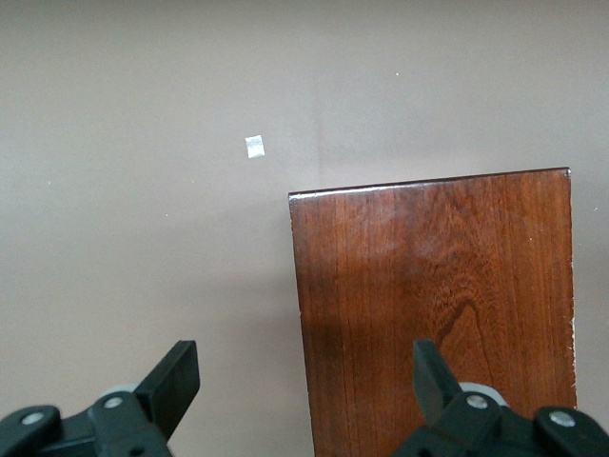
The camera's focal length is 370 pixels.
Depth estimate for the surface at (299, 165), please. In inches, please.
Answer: 21.3 inches.
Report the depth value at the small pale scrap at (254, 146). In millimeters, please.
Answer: 541 millimeters.
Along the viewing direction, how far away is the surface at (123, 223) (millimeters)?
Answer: 556 millimeters.
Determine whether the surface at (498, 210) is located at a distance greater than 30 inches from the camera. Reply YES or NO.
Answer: NO.
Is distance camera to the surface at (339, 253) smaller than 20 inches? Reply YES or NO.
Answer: YES.
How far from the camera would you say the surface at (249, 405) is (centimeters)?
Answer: 57.6 centimeters.
